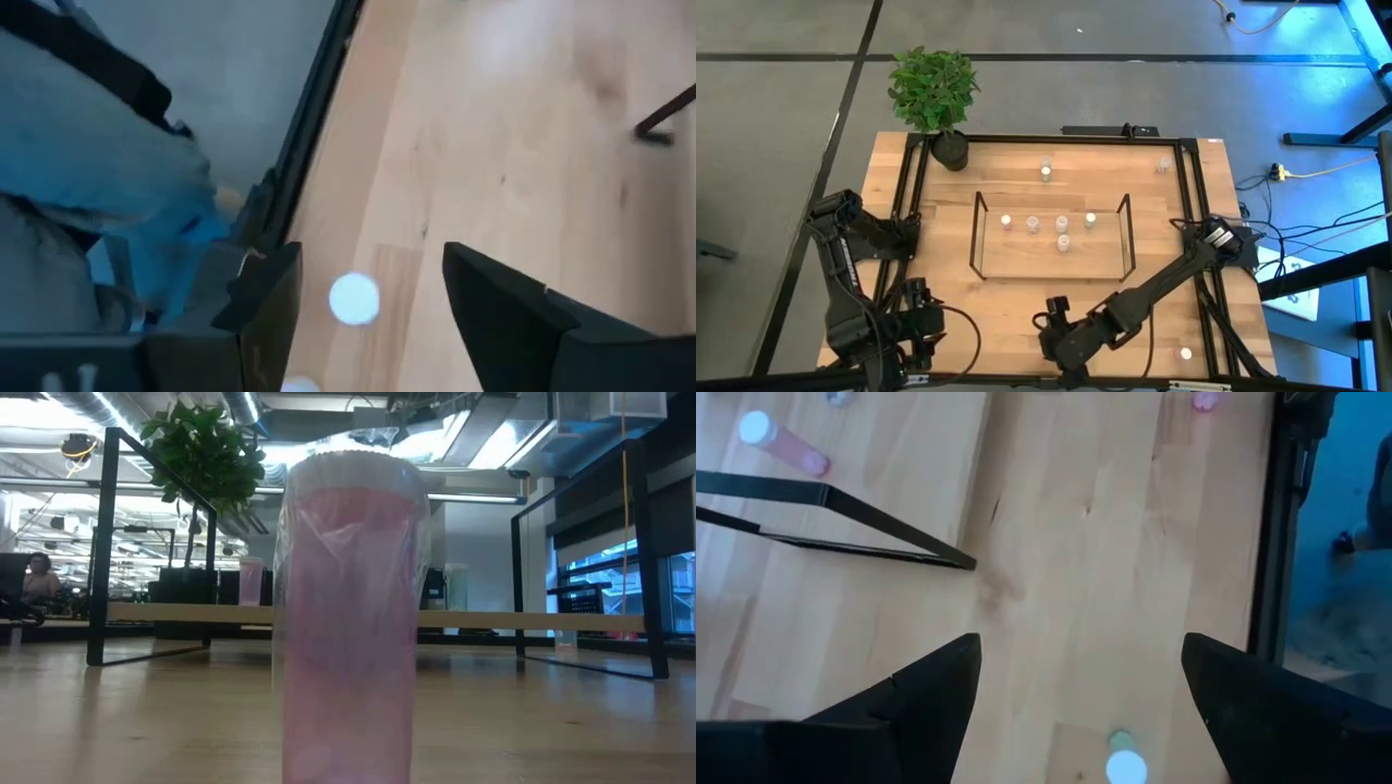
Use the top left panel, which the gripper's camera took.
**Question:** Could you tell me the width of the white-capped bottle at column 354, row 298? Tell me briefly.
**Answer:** Around 2.7 centimetres across.

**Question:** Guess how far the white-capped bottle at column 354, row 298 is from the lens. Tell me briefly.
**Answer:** About 18.5 centimetres.

